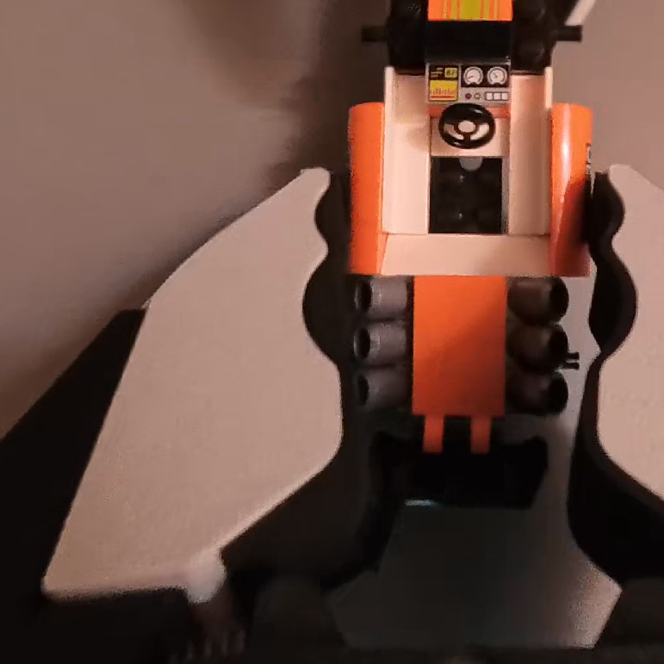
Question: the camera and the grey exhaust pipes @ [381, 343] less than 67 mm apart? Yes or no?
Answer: No

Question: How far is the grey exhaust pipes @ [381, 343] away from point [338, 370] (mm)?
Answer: Around 38 mm

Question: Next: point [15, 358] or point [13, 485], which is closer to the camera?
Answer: Point [13, 485]

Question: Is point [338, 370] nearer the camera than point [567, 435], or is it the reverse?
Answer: Point [338, 370]

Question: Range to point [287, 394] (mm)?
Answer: Around 84 mm

